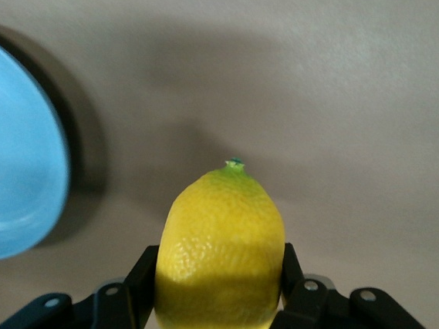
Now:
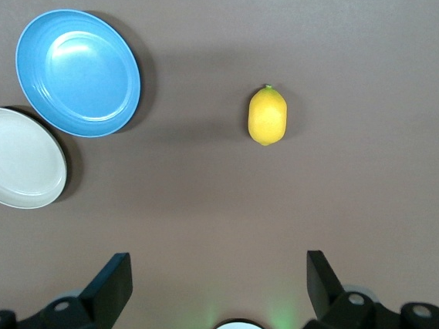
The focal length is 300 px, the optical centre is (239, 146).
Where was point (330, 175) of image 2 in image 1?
out of view
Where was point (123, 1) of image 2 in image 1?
[71, 26]
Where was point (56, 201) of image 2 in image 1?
out of view
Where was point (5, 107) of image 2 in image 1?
out of view
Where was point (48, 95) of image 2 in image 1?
out of view
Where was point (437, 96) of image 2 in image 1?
out of view
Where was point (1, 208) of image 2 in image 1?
out of view
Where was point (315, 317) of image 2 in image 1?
on the gripper
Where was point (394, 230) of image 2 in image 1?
out of view
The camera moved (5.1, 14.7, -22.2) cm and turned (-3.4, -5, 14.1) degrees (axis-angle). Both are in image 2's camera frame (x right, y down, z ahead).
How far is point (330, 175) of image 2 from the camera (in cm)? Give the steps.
Same point in image 1: out of view, so can't triangulate
Depth by eye ~ 52.2 cm
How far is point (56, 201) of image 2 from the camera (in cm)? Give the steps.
Same point in image 1: out of view, so can't triangulate
Depth by eye ~ 58.3 cm
